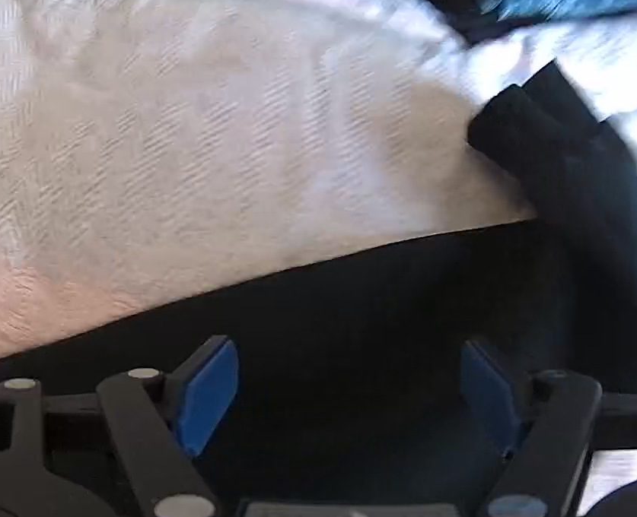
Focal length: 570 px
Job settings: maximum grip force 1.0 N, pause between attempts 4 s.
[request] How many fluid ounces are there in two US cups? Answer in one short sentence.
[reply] Two US cups hold 16 US fluid ounces.
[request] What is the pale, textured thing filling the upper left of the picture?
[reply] A pale fabric cover
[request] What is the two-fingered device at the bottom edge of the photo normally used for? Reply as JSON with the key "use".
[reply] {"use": "gripping and picking up objects"}
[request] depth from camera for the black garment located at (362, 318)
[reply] 23.1 cm
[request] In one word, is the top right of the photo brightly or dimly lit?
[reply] Brightly
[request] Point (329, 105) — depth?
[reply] 28.9 cm
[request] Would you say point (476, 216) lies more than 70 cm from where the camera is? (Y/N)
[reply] N
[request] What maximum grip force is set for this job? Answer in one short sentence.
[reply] The maximum grip force is set to 1.0 N.
